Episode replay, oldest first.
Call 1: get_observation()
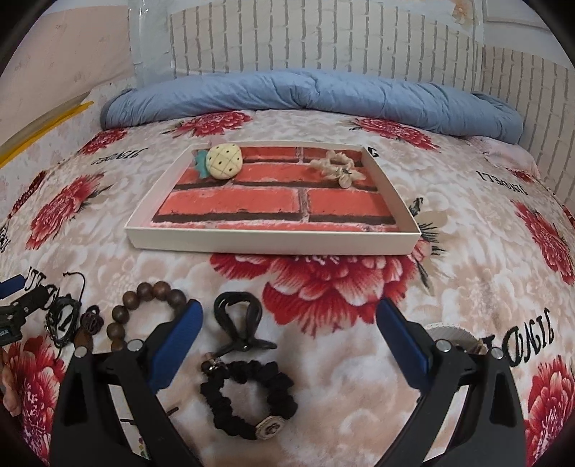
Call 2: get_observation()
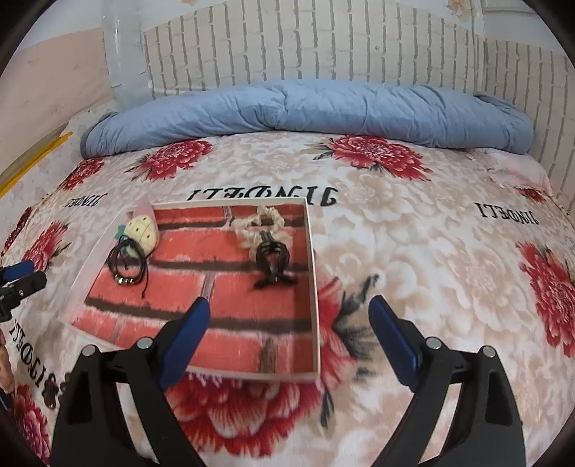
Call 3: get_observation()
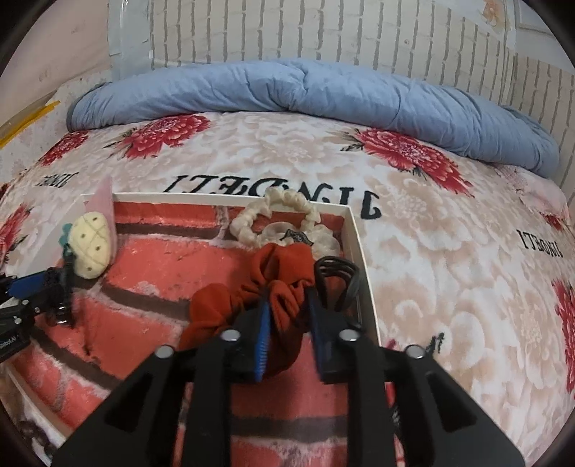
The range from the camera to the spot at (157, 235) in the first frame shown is 8.1 in.
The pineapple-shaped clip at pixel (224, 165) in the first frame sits 12.1 in from the camera.
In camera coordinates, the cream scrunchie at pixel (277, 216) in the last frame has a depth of 7.7 in.
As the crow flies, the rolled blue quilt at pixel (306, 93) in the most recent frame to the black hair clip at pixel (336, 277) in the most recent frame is 19.4 in.
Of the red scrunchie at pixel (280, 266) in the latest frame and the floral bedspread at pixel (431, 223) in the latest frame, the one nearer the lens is the red scrunchie.
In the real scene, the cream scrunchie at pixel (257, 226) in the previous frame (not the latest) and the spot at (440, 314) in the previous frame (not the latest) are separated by 10.0 in, point to point.
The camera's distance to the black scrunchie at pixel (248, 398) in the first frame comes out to 5.0 in.
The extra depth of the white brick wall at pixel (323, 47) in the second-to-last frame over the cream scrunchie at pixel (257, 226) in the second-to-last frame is 17.0 in.
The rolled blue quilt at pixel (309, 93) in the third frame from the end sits 25.5 in from the camera.
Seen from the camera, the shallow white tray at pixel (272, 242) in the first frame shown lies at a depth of 8.4 in.
